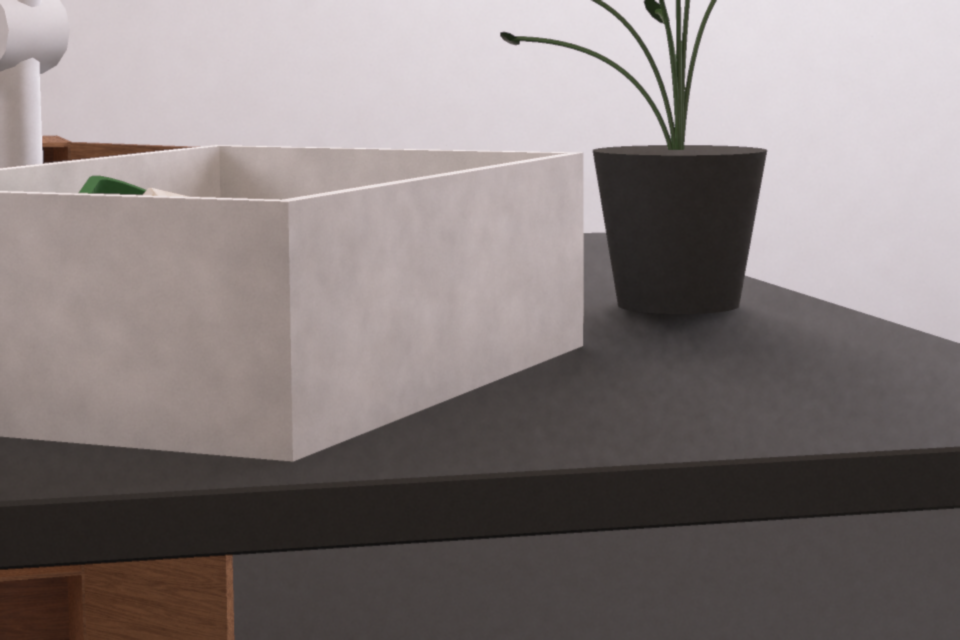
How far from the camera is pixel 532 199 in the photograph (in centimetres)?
124.2

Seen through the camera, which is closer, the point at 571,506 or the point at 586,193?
the point at 571,506

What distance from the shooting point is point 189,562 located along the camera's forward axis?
310.5cm

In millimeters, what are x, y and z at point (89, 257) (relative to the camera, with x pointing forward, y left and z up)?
(1016, 185, 30)

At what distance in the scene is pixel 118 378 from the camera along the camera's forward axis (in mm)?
1018

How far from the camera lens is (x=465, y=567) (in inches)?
153.91

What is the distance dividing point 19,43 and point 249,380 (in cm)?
77.6

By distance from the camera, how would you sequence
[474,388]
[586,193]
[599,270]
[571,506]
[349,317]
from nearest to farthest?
[571,506], [349,317], [474,388], [599,270], [586,193]

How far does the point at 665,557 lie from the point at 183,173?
2.71m

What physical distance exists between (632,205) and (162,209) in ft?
1.74

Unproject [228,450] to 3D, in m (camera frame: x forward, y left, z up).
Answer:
(0.999, 0.117, -0.061)

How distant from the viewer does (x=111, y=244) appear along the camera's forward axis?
1.01 m

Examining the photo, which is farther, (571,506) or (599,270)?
(599,270)

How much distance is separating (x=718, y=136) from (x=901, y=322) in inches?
24.79

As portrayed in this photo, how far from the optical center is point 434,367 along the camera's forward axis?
1126 mm

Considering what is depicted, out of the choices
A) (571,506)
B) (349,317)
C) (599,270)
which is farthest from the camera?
(599,270)

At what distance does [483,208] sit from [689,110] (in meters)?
3.53

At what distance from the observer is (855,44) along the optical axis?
4752 mm

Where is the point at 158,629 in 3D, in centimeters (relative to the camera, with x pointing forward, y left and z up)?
(315.9, 47.5, -45.7)

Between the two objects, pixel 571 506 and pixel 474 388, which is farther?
pixel 474 388

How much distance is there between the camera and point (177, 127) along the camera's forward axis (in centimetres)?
432.6

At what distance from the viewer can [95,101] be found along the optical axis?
4270 mm

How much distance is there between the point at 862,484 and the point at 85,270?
380 millimetres
